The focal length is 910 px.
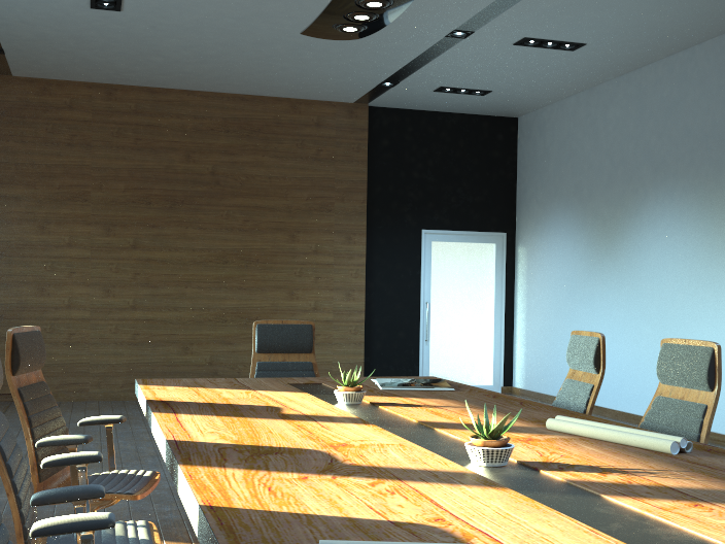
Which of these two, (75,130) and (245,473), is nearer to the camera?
(245,473)

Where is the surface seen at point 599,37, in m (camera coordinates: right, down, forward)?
(2.20, -2.17, 8.57)

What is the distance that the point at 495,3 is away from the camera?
766cm

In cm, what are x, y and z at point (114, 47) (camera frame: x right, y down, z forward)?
(-247, -223, 920)

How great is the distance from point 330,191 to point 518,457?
891 centimetres

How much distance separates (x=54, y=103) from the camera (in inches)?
417

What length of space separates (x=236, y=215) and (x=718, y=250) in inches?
219

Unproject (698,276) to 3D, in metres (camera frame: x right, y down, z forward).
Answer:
(3.16, 0.05, 8.59)

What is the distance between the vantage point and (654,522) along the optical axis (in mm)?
2000

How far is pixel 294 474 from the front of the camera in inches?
96.6

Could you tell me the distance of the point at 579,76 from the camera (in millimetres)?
10066

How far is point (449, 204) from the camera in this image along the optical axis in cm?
1206

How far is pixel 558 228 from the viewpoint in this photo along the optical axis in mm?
11203

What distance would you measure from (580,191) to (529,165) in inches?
54.7

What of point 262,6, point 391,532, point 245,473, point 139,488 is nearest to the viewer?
point 391,532

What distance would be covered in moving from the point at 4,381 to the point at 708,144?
7.90m

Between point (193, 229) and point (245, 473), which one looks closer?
point (245, 473)

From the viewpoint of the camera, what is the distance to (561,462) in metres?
2.71

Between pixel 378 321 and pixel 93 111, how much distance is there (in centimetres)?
430

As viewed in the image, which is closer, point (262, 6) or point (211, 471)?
point (211, 471)

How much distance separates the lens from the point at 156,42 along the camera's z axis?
899cm

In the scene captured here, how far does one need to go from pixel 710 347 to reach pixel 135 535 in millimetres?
2398

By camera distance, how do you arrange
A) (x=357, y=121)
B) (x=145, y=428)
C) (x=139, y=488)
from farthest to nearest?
(x=357, y=121), (x=145, y=428), (x=139, y=488)
